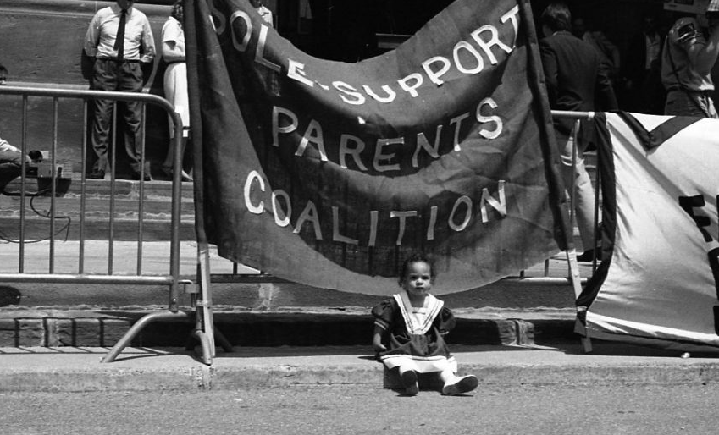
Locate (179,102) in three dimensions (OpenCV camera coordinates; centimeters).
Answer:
(-179, -115, 1193)

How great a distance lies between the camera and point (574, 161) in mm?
7410

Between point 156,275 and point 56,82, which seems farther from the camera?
point 56,82

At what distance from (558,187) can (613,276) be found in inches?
24.3

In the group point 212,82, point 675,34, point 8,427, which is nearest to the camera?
point 8,427

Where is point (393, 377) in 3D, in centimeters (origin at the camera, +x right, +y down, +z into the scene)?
(18, 84, 627)

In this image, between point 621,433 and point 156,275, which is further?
point 156,275

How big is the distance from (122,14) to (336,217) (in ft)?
20.1

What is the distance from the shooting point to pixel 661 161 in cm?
715

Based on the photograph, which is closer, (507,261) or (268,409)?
(268,409)

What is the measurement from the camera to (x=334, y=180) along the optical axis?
6.75 meters

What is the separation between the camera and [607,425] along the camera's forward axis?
215 inches

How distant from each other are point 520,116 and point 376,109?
0.91 metres

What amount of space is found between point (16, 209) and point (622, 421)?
648cm

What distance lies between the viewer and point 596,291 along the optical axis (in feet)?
22.9

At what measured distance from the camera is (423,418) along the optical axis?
5.55 meters

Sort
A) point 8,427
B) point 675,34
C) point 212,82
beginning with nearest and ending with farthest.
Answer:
1. point 8,427
2. point 212,82
3. point 675,34

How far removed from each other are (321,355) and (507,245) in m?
1.29

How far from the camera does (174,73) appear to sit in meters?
12.0

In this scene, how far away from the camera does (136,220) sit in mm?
10489

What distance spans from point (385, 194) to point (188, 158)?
219 inches

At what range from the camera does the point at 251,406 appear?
5736 millimetres

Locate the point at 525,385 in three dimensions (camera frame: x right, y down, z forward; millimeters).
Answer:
(897, 908, 6427)
